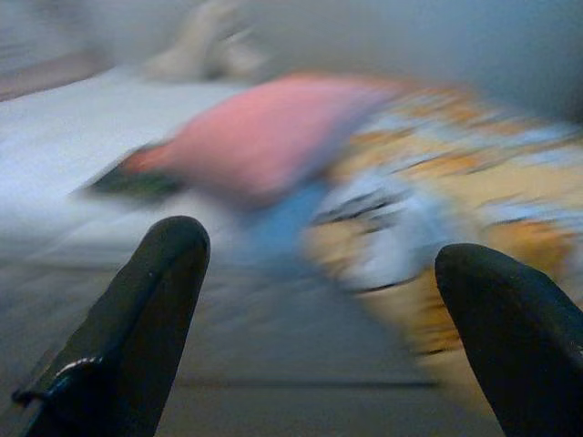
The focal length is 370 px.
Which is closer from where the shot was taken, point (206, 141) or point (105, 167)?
point (206, 141)

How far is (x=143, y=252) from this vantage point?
0.08 metres

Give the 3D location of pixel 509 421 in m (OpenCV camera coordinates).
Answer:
(0.042, 0.040, 0.073)

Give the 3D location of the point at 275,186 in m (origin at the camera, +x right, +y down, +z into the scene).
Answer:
(-0.025, -0.040, 0.459)

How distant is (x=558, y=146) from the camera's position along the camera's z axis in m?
0.87

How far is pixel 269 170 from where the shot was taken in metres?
0.46

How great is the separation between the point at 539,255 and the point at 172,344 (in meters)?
0.58

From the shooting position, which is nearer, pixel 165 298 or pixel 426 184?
pixel 165 298

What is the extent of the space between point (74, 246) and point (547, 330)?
59.0 cm

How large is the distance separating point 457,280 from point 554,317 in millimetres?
29

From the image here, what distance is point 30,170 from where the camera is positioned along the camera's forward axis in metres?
0.62

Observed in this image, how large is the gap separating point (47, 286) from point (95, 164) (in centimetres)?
22.7

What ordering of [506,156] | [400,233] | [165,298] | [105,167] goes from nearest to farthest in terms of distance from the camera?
[165,298] → [400,233] → [105,167] → [506,156]

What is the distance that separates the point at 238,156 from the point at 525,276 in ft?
1.41

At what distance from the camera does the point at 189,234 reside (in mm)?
91

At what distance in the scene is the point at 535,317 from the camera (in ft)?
0.22

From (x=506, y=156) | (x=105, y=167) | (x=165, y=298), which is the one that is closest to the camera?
(x=165, y=298)

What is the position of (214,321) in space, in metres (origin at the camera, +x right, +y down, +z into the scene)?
(-0.124, 0.159, 0.569)

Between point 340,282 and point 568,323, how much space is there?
18.34 inches

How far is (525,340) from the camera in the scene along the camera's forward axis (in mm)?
68

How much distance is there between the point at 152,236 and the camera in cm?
8.9

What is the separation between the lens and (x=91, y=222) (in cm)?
53.9

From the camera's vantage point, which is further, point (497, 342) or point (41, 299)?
point (41, 299)
